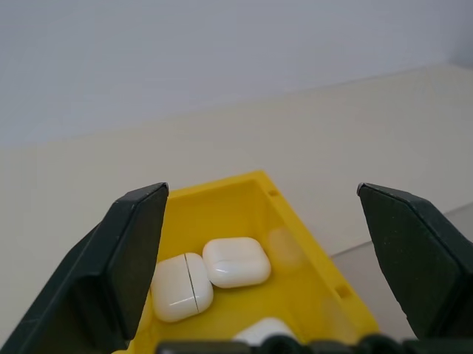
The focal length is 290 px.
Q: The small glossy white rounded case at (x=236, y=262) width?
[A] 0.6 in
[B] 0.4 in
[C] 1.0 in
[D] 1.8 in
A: D
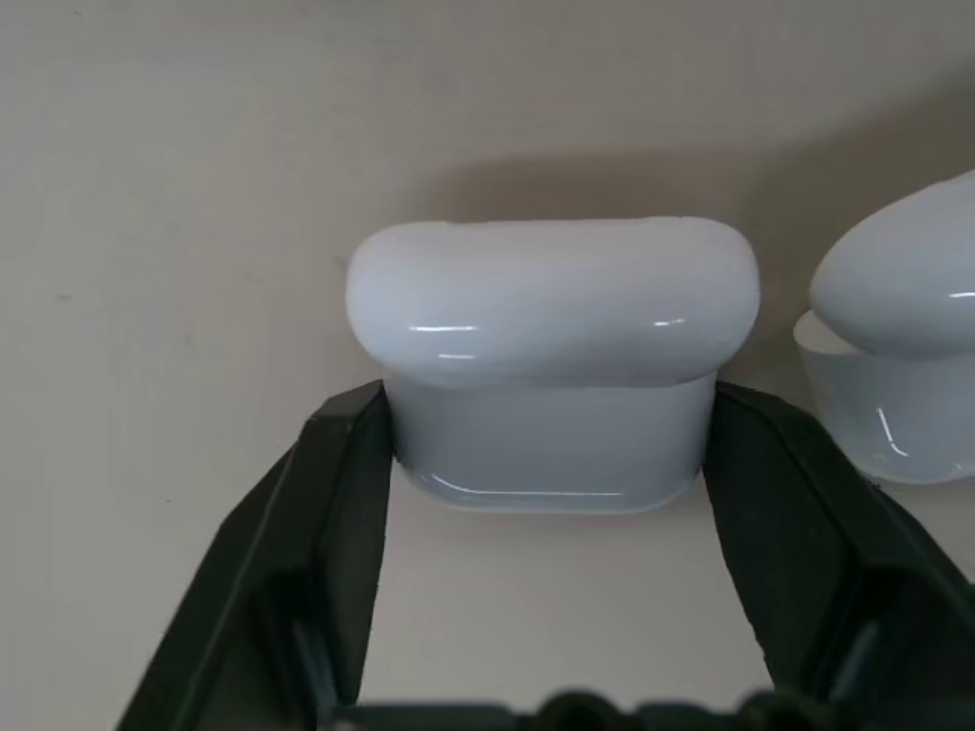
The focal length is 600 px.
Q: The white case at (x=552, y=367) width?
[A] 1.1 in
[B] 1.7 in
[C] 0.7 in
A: B
